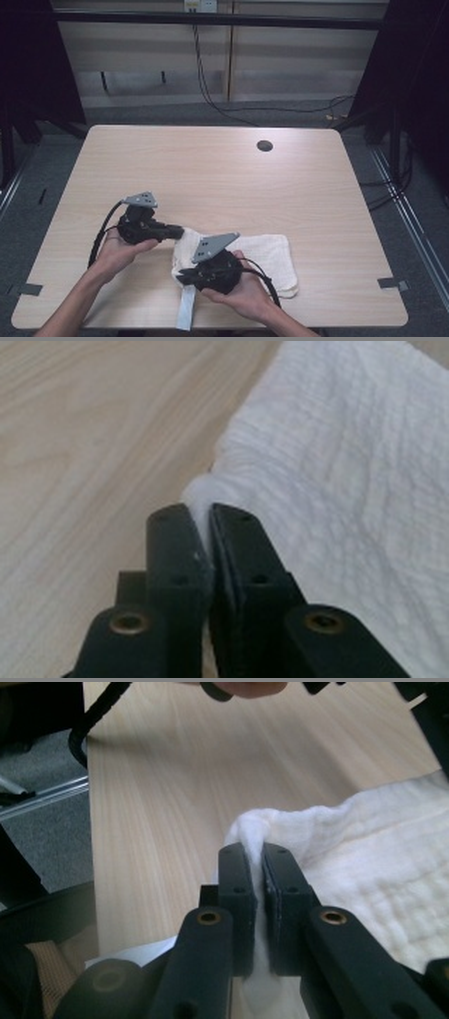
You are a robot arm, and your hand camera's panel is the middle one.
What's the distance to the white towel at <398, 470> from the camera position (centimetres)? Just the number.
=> 24.8
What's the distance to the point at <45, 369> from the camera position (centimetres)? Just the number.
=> 19.7
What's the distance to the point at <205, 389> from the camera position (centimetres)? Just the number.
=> 23.1
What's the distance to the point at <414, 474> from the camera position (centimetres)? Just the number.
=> 25.1
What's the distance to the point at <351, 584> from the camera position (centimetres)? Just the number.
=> 19.0
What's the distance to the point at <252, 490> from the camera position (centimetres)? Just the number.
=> 19.1
